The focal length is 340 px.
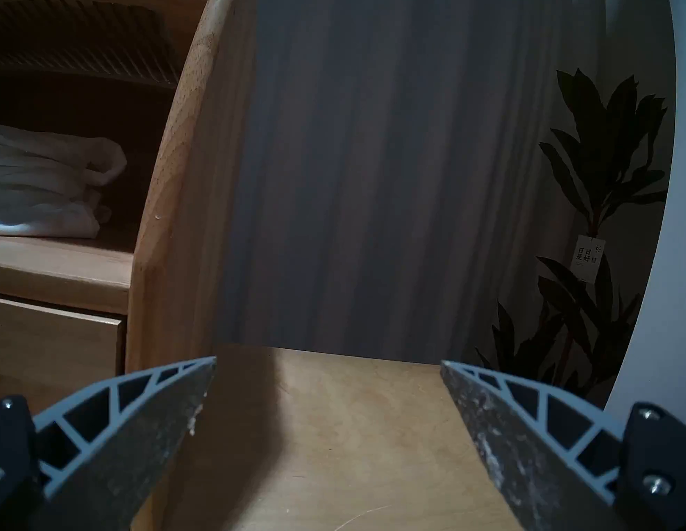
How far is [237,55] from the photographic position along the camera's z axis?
0.214 meters

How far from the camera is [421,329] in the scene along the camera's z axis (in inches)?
45.48

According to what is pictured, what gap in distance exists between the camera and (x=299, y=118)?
97.6cm

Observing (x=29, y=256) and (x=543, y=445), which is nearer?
(x=543, y=445)

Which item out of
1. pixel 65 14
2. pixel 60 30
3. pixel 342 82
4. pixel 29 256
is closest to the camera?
pixel 29 256

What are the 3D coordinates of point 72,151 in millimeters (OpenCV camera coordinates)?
(-224, -96, 245)

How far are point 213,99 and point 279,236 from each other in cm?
85.2

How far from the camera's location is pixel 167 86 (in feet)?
1.037

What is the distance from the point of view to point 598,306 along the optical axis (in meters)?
0.912

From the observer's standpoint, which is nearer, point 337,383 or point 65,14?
point 65,14

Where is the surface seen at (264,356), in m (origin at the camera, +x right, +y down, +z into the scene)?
(-0.111, 0.130, 0.471)

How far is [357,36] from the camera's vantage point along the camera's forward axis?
969 mm

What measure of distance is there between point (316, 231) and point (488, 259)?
60.0 centimetres

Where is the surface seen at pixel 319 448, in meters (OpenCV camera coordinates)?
(-0.021, 0.176, 0.311)

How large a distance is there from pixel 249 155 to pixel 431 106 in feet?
1.909

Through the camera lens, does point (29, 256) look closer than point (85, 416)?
No

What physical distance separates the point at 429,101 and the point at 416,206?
1.084ft

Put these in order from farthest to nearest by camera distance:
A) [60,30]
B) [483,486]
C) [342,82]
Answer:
[342,82] > [483,486] > [60,30]

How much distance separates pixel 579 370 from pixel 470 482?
973mm

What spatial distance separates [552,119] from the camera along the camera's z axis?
1.117 meters

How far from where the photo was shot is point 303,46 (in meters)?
0.947

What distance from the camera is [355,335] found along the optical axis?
1115 mm

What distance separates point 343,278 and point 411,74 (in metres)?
0.671
